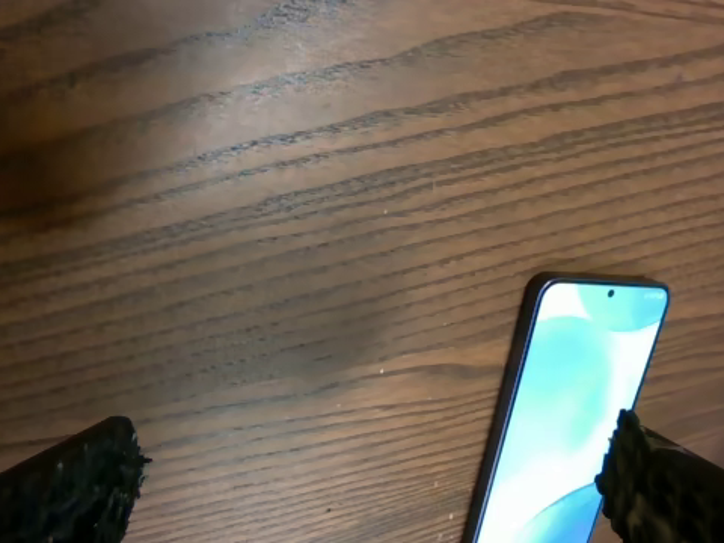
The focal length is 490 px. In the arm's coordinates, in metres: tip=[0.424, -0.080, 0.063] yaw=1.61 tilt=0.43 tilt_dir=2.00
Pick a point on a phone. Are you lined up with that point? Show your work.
Phone: pixel (592, 315)
Going straight down, the gripper lands at: (291, 317)
Gap right in the image ≈ 0.122 m
Gap up in the image ≈ -0.015 m
Image right, in the arm's axes = (cos(yaw), sin(yaw)) = (cos(1.61), sin(1.61)) = (-0.039, 0.999)
Image up, in the arm's axes = (-sin(yaw), cos(yaw)) = (-0.999, -0.039)
Move = gap right × image right + gap up × image up = 0.122 × (-0.039, 0.999) + (-0.015) × (-0.999, -0.039) = (0.010, 0.122) m
New position = tip + move = (0.424, -0.080) + (0.010, 0.122) = (0.434, 0.042) m
Length of the move = √(0.010² + 0.122²) = 0.122 m
Lined up (within 0.02 m)? 0.122 ≥ 0.02, so no
